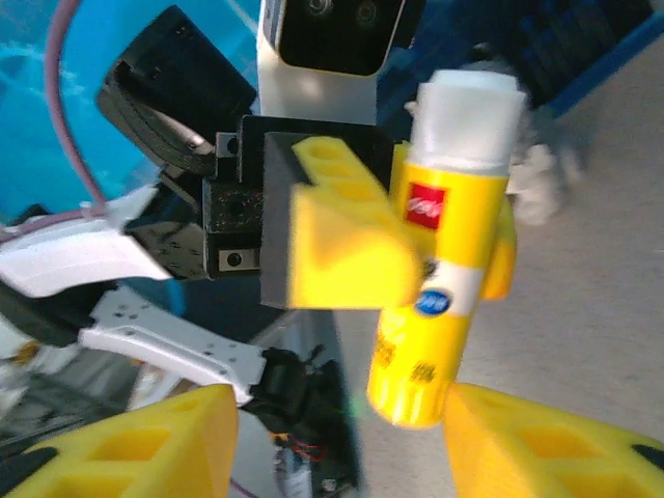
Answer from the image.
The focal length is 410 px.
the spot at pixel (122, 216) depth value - 30 centimetres
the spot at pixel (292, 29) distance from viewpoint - 13 centimetres
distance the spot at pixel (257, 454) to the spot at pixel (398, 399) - 62 centimetres
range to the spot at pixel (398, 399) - 11 centimetres
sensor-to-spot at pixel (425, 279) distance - 10 centimetres
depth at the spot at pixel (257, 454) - 65 centimetres
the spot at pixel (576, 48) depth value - 65 centimetres
